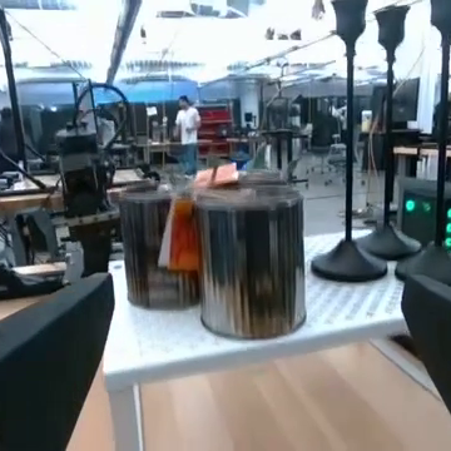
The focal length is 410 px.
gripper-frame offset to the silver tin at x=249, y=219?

right 0.4 cm, down 3.0 cm, forward 13.9 cm

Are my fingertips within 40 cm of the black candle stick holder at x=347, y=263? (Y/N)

Y

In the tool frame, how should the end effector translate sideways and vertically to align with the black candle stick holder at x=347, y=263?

right 9.7 cm, down 10.4 cm

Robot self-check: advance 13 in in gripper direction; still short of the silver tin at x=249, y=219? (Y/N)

N

